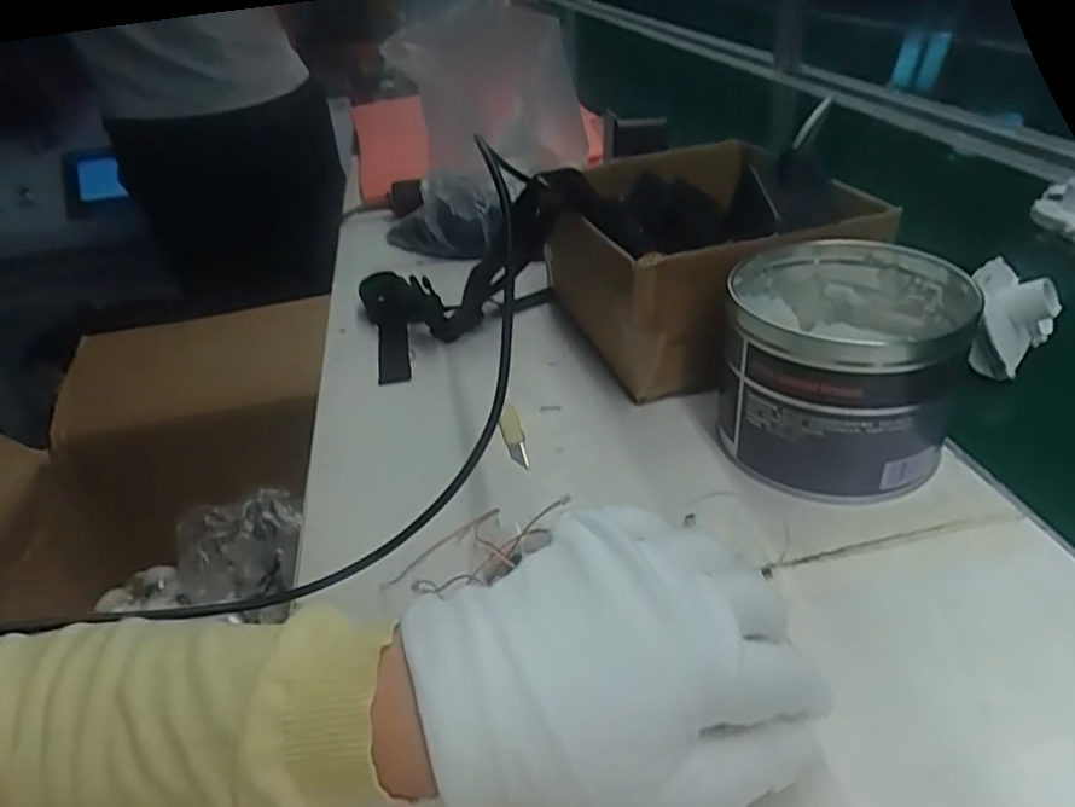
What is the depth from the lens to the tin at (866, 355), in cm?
42.8
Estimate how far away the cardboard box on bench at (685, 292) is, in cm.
55.1
